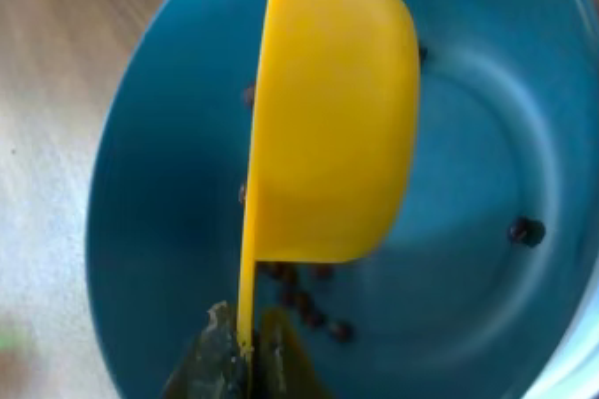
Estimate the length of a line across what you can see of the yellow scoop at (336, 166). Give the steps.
Real size ≈ 3.0 cm
Edges: (250, 158), (407, 173)
Apparent size = sqrt((407 - 250)^2 + (173 - 158)^2) = 158 px
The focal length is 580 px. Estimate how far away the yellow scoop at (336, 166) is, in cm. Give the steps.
Depth = focal length * real size / apparent size = 580 * 3.0 / 158 = 11.0 cm
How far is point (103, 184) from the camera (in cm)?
21.0
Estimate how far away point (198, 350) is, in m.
0.074
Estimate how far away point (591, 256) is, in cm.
9.9
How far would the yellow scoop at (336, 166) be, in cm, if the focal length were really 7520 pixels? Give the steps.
Depth = focal length * real size / apparent size = 7520 * 3.0 / 158 = 142.8 cm
